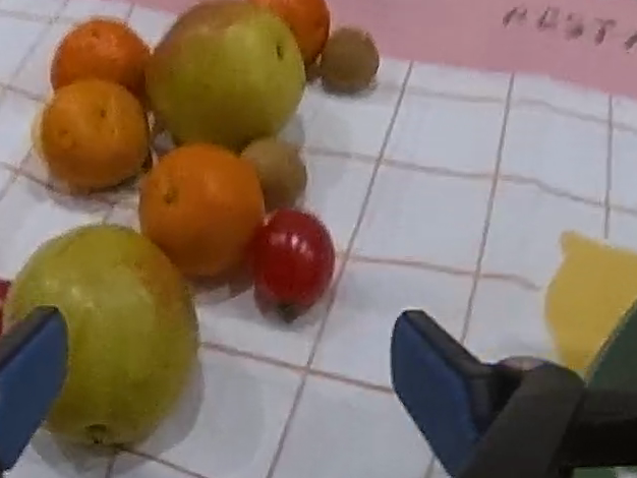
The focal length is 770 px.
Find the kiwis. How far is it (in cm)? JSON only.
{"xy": [350, 61], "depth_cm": 34.0}
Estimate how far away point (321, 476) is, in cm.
22.3
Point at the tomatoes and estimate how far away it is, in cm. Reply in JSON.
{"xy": [294, 256], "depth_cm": 25.7}
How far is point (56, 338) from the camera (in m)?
0.134
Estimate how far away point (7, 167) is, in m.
0.332
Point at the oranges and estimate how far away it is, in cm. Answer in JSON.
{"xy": [94, 135], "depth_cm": 30.3}
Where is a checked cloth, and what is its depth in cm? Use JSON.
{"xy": [597, 191], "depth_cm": 28.6}
